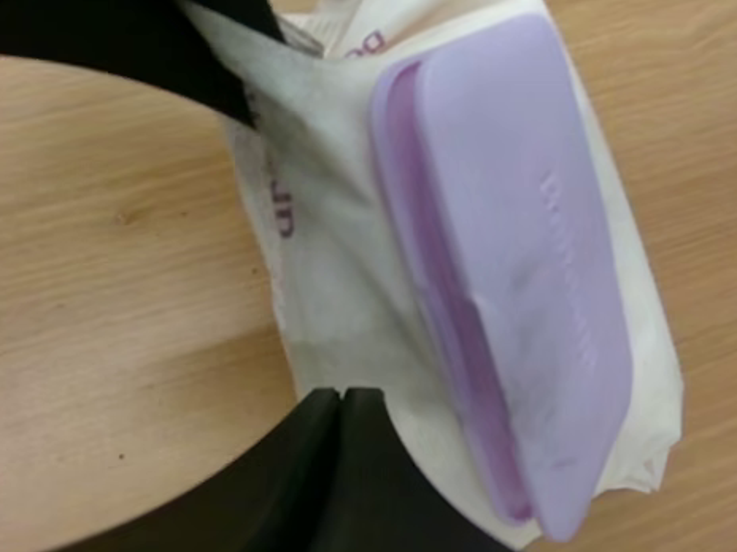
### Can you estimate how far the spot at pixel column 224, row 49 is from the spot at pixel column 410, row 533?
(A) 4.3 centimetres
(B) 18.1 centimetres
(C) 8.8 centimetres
C

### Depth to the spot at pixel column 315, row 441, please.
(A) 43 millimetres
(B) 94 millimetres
B

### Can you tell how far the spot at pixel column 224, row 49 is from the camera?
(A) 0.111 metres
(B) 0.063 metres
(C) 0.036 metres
A

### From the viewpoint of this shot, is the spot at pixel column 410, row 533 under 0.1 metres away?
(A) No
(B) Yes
B

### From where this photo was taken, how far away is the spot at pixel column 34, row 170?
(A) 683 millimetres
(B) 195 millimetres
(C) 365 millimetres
B

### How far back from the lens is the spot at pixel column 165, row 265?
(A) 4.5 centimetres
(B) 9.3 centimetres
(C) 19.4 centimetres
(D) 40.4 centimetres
C

